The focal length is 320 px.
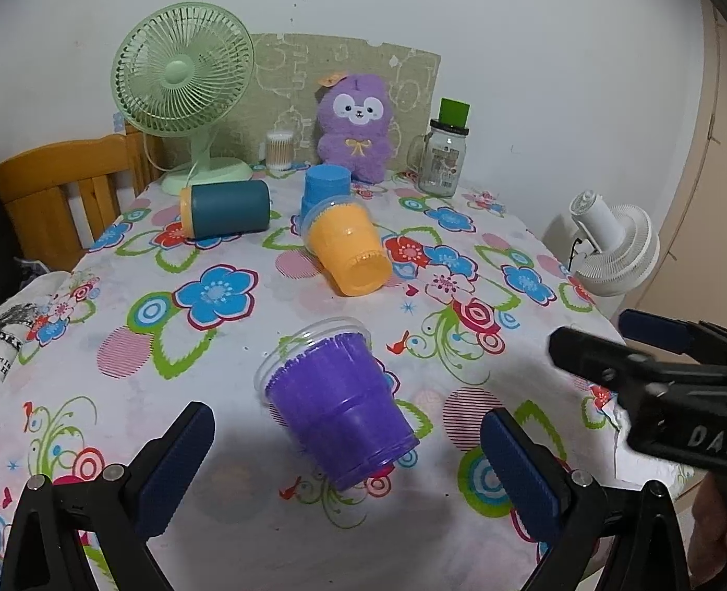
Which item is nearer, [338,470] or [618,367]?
[618,367]

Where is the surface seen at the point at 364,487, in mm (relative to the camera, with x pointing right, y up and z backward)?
(2, -115, -169)

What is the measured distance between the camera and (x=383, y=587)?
0.119m

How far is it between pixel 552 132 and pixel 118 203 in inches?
42.30

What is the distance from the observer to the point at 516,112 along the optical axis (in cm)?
60.7

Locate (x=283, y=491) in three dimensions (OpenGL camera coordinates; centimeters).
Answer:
(-4.6, -11.4, -15.9)

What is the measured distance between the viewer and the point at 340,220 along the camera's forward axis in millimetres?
294

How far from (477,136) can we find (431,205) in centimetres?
28.0

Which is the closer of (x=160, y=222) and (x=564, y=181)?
(x=160, y=222)

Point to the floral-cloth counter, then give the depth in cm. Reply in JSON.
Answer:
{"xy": [217, 476], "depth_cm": 15.7}

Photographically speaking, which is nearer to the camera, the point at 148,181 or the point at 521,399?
the point at 521,399

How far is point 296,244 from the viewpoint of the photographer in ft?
1.207

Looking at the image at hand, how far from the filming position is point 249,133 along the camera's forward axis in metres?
0.566

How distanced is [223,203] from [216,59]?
0.718ft

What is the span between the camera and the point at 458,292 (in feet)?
1.108

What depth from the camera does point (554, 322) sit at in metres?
0.324

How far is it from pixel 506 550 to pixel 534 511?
13.2cm

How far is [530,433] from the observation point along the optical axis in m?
0.209
